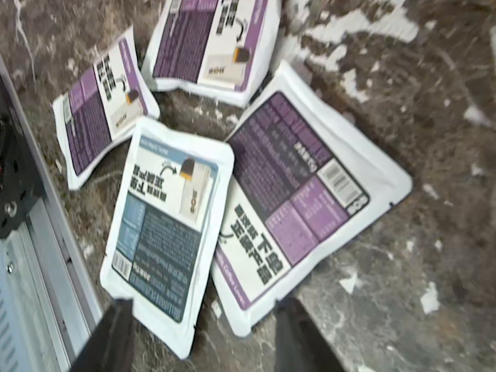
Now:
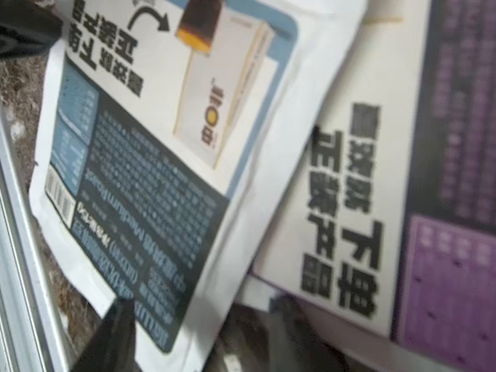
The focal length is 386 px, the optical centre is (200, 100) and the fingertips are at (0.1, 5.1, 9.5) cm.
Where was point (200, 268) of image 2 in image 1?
[193, 269]
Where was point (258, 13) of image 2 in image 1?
[206, 163]
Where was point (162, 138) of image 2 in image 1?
[175, 216]
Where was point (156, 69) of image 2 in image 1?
[171, 189]
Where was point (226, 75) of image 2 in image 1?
[198, 186]
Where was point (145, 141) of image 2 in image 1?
[167, 220]
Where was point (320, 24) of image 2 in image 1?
[224, 166]
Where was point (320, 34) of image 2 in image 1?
[224, 169]
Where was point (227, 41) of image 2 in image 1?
[197, 174]
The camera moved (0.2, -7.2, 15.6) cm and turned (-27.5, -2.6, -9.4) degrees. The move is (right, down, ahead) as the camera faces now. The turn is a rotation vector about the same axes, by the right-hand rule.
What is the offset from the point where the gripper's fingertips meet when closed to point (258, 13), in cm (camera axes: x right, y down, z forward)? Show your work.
Same point in image 1: (206, 163)
Lens distortion: small, but non-square pixels can throw off triangulation
Estimated depth ~ 9.0 cm
Right of the camera = (x - centre x) * depth / focal length = (258 - 200) * 9.0 / 386 = 1.4 cm
Down from the camera = (y - centre y) * depth / focal length = (13 - 100) * 9.0 / 386 = -2.0 cm
From the fingertips = (right, down, depth) - fingertips = (1.4, -2.0, 9.0) - (0.1, 5.1, 9.5) = (1.3, -7.1, -0.5) cm
Between the fingers? no
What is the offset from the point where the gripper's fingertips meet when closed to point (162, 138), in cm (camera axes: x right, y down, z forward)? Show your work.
Same point in image 1: (175, 216)
Lens distortion: small, but non-square pixels can throw off triangulation
Estimated depth ~ 11.1 cm
Right of the camera = (x - centre x) * depth / focal length = (162 - 200) * 11.1 / 386 = -1.1 cm
Down from the camera = (y - centre y) * depth / focal length = (138 - 100) * 11.1 / 386 = 1.1 cm
From the fingertips = (right, down, depth) - fingertips = (-1.1, 1.1, 11.1) - (0.1, 5.1, 9.5) = (-1.2, -4.0, 1.6) cm
Between the fingers? no
